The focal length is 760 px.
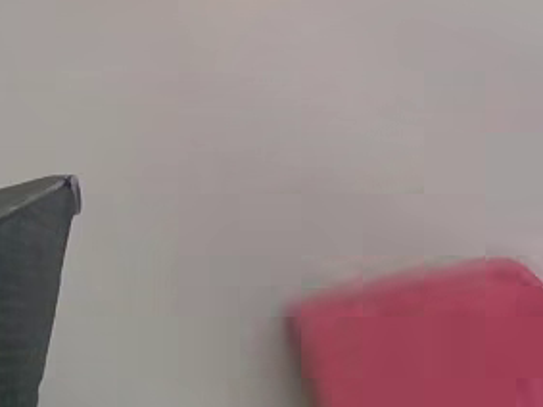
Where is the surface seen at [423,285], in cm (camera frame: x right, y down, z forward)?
(2.9, 1.5, 14.6)

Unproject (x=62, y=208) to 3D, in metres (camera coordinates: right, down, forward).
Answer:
(-0.027, 0.001, 0.099)

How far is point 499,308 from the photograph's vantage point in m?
0.141

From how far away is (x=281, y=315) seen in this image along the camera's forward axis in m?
0.158

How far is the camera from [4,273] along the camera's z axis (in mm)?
78

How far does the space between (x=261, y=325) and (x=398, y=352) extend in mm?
30

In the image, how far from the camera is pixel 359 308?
0.145 meters

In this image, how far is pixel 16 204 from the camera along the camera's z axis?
8.3 centimetres

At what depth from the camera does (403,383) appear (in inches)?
5.43

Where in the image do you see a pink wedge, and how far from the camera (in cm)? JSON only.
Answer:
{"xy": [438, 390], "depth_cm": 13.7}

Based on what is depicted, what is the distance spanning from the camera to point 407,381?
138mm

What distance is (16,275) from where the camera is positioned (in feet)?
0.267
